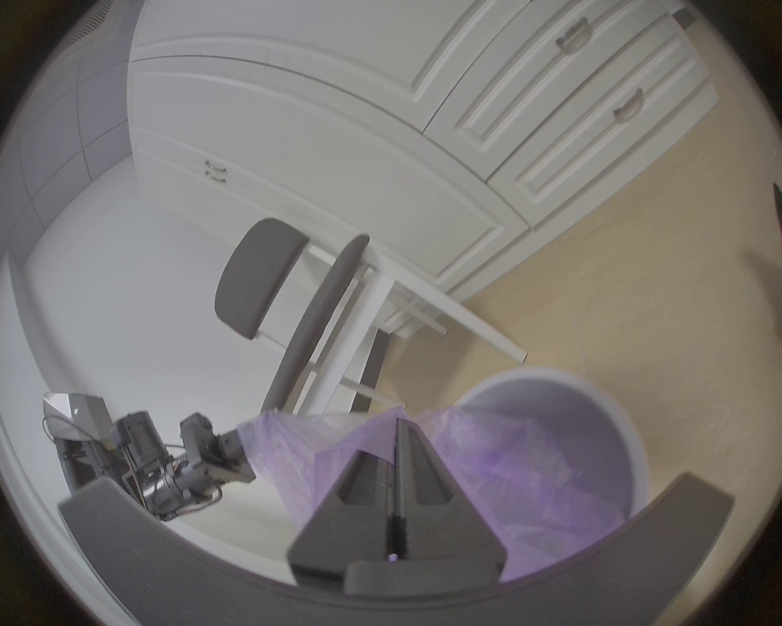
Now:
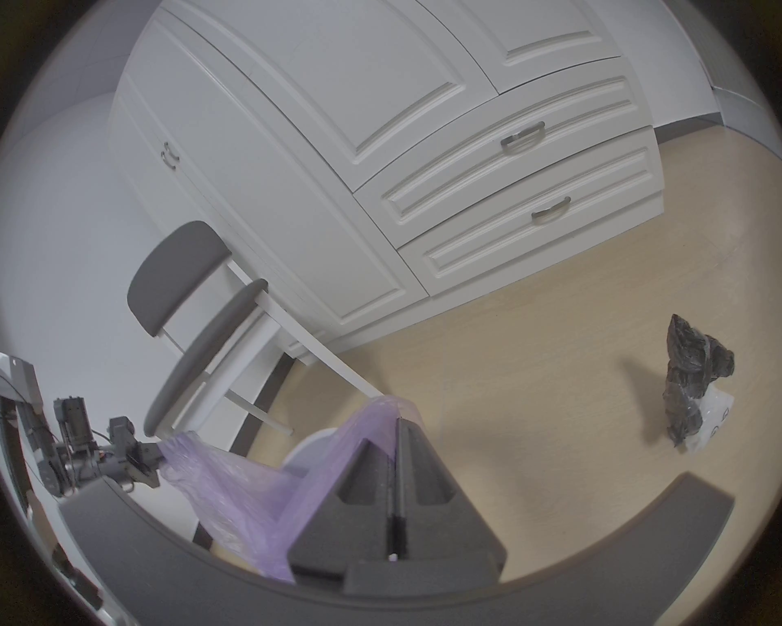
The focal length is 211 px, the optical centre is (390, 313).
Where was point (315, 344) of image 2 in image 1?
[437, 296]
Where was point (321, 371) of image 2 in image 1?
[423, 339]
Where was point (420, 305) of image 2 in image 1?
[522, 240]
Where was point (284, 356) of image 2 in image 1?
[379, 333]
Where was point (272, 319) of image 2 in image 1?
[385, 277]
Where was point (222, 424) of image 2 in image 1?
[331, 410]
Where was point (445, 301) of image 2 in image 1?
[549, 229]
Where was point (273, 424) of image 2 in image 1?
[383, 400]
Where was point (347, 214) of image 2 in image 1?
[422, 157]
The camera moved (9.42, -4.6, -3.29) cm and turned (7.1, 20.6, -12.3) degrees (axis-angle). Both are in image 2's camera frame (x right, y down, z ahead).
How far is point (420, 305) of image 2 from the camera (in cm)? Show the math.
In image 1: (522, 240)
Lens distortion: too large to triangulate
Depth ≈ 67.3 cm
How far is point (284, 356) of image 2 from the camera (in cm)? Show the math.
In image 1: (379, 333)
Lens distortion: too large to triangulate
Depth ≈ 119.7 cm
